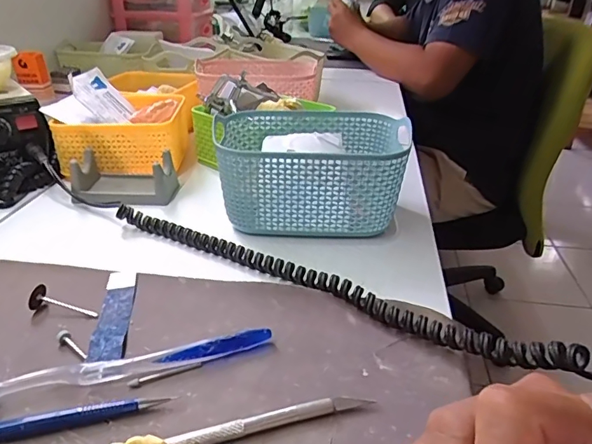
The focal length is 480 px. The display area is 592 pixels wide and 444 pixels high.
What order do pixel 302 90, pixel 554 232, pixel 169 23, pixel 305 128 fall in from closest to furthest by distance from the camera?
pixel 305 128 → pixel 302 90 → pixel 169 23 → pixel 554 232

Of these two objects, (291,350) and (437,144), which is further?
(437,144)

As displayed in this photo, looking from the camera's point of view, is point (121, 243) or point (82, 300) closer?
point (82, 300)

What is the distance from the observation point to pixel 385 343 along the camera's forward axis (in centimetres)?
30.3

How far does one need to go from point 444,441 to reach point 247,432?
0.389 feet

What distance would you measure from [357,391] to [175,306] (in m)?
0.140

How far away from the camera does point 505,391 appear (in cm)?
14.6

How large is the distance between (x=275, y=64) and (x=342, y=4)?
48.9 cm

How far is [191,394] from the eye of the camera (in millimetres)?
264

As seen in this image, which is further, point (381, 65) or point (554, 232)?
point (554, 232)

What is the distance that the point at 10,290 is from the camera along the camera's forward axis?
1.103ft

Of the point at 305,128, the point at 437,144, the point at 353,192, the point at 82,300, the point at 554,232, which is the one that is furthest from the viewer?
the point at 554,232

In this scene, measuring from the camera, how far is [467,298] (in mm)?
1608

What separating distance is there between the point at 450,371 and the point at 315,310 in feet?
0.311

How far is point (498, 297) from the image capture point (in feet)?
5.298

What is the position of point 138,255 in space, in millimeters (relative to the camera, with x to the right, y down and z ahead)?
(-138, 29, 412)

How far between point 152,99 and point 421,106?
63.4cm

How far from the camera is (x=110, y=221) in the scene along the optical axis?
17.29 inches

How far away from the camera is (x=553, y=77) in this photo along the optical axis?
3.593ft

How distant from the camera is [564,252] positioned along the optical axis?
6.470 ft

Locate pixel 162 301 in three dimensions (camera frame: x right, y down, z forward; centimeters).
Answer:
(-9.5, 5.7, 33.6)

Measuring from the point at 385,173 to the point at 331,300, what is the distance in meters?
0.115

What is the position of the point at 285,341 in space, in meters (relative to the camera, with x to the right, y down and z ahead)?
(-0.007, 0.076, 0.303)
